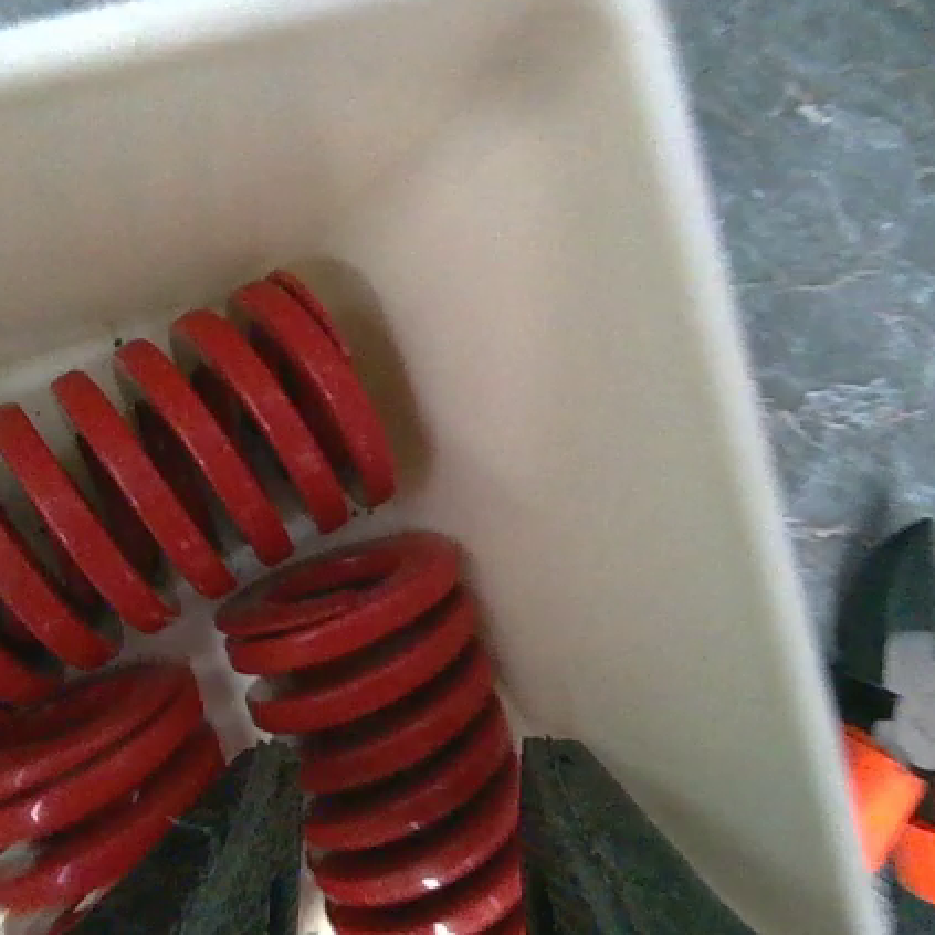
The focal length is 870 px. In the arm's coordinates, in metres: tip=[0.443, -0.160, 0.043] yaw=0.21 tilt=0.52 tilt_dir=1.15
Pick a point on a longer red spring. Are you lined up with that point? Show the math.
Longer red spring: at (361, 635)
Going straight down, the gripper lands at: (407, 810)
Gap right in the picture ~ -0.005 m
Gap up in the picture ~ 0.020 m
Picture right, in the arm's axes = (cos(yaw), sin(yaw)) = (cos(0.21), sin(0.21)) = (0.978, 0.208)
Picture up, in the arm's axes = (-sin(yaw), cos(yaw)) = (-0.208, 0.978)
Move = gap right * picture right + gap up * picture up = -0.005 * (0.978, 0.208) + 0.020 * (-0.208, 0.978) = (-0.009, 0.019) m
Target = tip + move = (0.443, -0.160) + (-0.009, 0.019) = (0.434, -0.141) m
Length of the move = sqrt((-0.009)**2 + 0.019**2) = 0.021 m
Lined up (within 0.02 m)? 0.021 >= 0.02, so no
